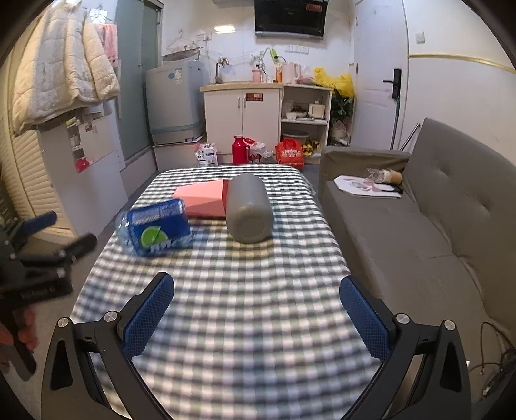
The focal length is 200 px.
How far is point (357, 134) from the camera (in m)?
1.748
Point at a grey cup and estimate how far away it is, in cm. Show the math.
Location: (248, 208)
Edge pixels: (225, 209), (271, 207)
Apparent span = √((271 - 225)² + (209 - 207)²) = 46 px
Real span ≈ 6.6 cm
Distance from the camera = focal length × real span / apparent span = 200 × 6.6 / 46 = 28.7 cm
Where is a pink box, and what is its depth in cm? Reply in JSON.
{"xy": [203, 198], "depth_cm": 31.6}
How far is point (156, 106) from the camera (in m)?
1.508
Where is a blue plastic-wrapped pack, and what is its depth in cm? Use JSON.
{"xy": [155, 230], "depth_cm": 24.7}
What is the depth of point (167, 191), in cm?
43.4
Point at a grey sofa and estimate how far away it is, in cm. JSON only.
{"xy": [419, 232], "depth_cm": 61.4}
